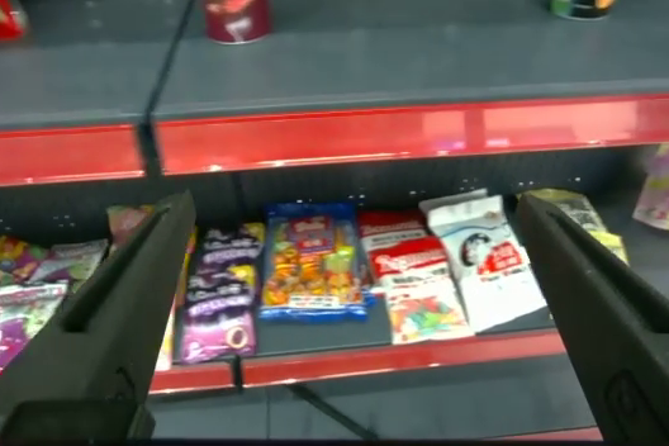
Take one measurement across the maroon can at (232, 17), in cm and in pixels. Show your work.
Actual span ≈ 5.9 cm
Endpoints: (205, 17), (269, 17)
Span in pixels = 269 - 205 = 64 px
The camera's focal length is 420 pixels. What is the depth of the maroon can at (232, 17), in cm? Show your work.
Distance = focal length * actual span / span in pixels = 420 * 5.9 / 64 = 38.7 cm
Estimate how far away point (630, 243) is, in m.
0.763
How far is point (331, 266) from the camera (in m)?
0.681
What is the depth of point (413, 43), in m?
0.393
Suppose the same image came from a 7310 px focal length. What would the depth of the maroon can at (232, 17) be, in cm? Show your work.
Distance = focal length * actual span / span in pixels = 7310 * 5.9 / 64 = 673.9 cm
